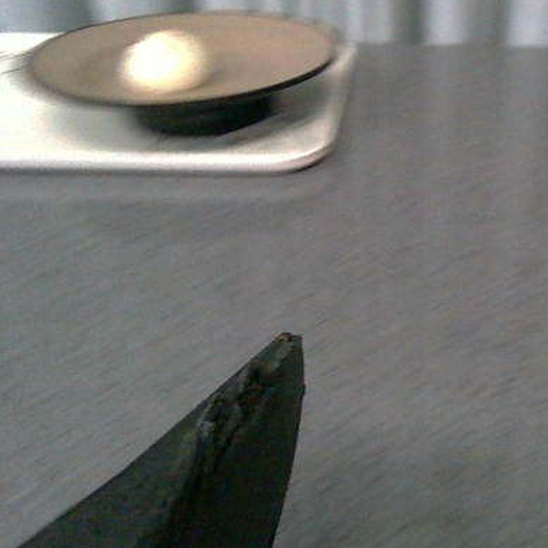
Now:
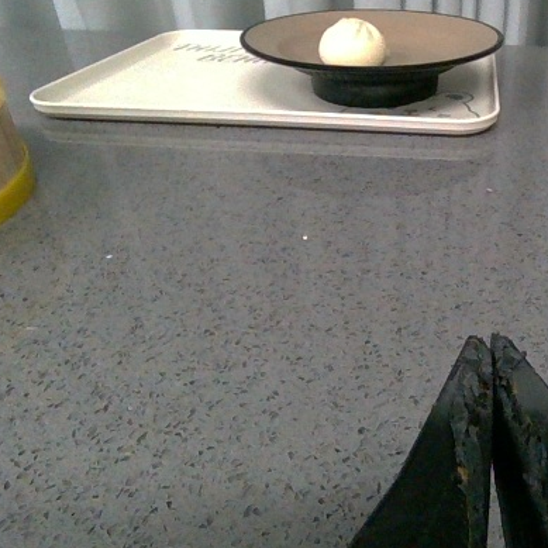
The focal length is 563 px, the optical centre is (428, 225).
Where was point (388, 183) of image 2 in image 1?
[175, 252]
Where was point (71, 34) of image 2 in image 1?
out of view
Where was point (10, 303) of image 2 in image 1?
out of view
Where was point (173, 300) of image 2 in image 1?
out of view
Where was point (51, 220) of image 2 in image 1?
out of view
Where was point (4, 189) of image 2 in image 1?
out of view
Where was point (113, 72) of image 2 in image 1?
out of view
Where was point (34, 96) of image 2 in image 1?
out of view
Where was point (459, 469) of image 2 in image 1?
on the gripper
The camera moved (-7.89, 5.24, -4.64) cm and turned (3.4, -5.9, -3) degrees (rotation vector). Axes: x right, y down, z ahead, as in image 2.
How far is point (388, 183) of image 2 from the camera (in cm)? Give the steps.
In image 1: (175, 252)
Lens distortion: small
Without the rotation = (175, 252) rotated by (-3.4, 5.9, 3) degrees = (239, 273)
Parallax in x = 239 - 388 = -149 px
Pixels from centre = 239 - 428 = -189 px
Depth = (focal length × move right - pixels from centre × move ahead) / parallax = (563 × (-7.89) - (-189) × (-4.64)) / (-149) = (-4442.07 - 876.96) / (-149) = -5319.03 / (-149) = 35.7 cm
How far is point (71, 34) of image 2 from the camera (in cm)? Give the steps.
In image 1: out of view, so can't triangulate
Depth by eye ≈ 70.3 cm
